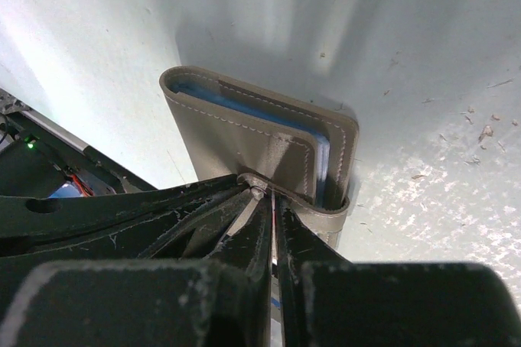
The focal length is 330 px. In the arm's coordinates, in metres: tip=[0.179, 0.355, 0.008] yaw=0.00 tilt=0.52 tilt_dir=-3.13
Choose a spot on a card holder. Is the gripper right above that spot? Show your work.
Card holder: at (243, 137)
Going straight down, the gripper lands at: (287, 185)
Gap right in the picture ≈ -0.012 m
Gap up in the picture ≈ 0.038 m
Picture right, in the arm's axes = (cos(yaw), sin(yaw)) = (cos(0.00), sin(0.00)) = (1.000, 0.000)
Picture up, in the arm's axes = (-sin(yaw), cos(yaw)) = (0.000, 1.000)
Move = gap right * picture right + gap up * picture up = -0.012 * (1.000, 0.000) + 0.038 * (0.000, 1.000) = (-0.012, 0.038) m
Goal = tip + move = (0.179, 0.355) + (-0.012, 0.038) = (0.167, 0.393) m
Distance to move = sqrt((-0.012)^2 + 0.038^2) = 0.040 m
Lined up (within 0.02 m)? 0.040 >= 0.02, so no
